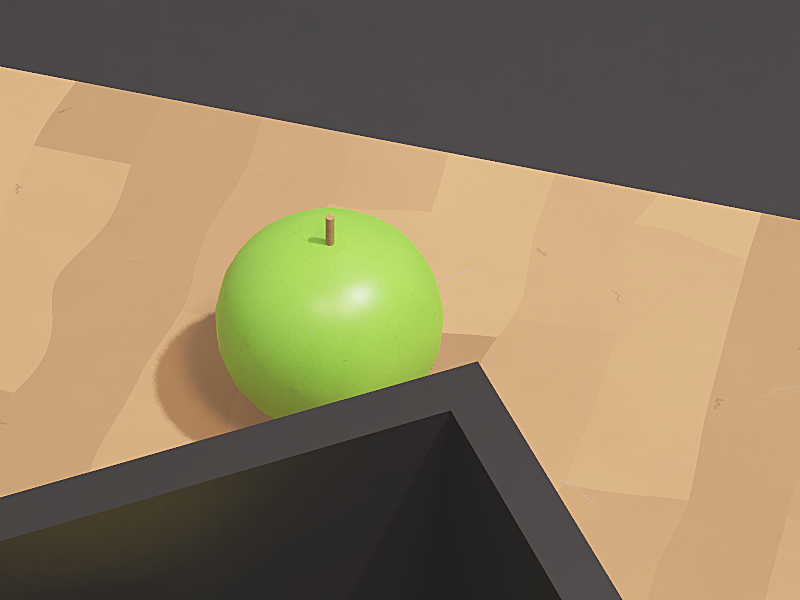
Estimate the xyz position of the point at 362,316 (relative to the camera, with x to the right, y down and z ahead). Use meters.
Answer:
(-0.011, 0.005, 0.715)

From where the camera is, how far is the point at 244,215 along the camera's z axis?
82.3 cm

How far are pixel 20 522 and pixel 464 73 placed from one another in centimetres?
131.0

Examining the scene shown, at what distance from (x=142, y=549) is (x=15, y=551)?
0.03 meters

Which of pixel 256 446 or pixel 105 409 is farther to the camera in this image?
pixel 105 409

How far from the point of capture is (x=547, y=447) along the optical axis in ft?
2.47

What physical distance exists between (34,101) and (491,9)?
1.08 metres

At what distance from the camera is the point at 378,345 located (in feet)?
2.35

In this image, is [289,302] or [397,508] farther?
[289,302]

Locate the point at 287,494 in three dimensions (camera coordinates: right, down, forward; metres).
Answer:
(-0.026, 0.045, 0.595)

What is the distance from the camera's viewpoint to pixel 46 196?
827mm

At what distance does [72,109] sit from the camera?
0.86 m

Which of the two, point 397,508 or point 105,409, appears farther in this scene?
point 105,409

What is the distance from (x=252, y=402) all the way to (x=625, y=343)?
0.12 m

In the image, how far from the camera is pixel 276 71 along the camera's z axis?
1852 millimetres

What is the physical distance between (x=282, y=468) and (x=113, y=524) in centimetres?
4.1

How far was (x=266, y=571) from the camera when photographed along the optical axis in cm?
61.1

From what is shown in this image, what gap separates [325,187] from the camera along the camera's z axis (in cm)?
83.4

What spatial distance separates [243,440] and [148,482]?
0.03 m

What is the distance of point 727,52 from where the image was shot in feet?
6.17

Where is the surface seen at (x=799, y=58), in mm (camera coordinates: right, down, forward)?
(295, -178, 1877)
